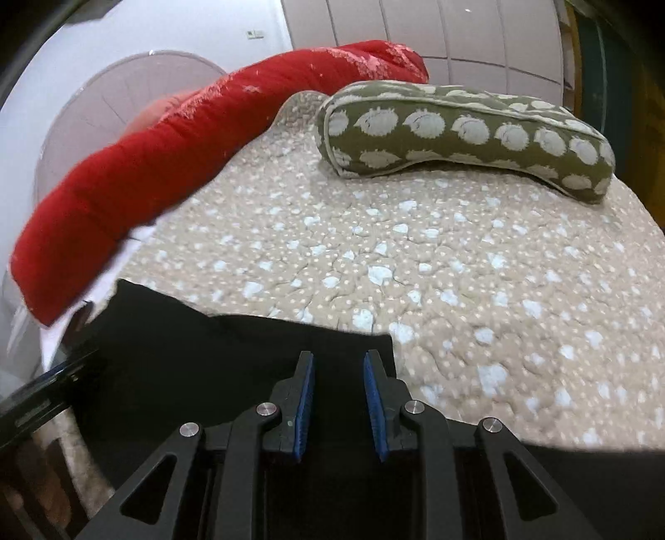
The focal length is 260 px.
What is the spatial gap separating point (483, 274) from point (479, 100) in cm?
22.4

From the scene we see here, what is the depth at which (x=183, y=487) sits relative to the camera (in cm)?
4.3

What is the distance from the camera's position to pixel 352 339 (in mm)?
140

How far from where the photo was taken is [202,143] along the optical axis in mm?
338

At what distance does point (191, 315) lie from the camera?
16.8cm

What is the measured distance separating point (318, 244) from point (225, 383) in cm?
13.6

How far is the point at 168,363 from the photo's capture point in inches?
5.68

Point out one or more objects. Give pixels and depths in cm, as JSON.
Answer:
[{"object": "dotted beige quilt", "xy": [457, 270], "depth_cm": 16.7}]

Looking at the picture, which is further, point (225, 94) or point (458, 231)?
point (225, 94)

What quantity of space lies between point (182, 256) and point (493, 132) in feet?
1.206

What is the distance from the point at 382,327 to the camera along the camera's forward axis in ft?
0.493

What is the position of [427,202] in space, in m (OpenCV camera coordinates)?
(0.091, -0.091, 0.227)

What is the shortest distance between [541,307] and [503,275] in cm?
3.7

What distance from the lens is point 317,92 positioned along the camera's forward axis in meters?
0.421

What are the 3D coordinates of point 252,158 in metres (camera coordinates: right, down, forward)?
(-0.143, -0.240, 0.390)

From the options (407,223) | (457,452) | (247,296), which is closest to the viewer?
(457,452)

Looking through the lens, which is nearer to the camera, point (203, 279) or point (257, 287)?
point (257, 287)

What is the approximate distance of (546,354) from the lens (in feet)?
0.369
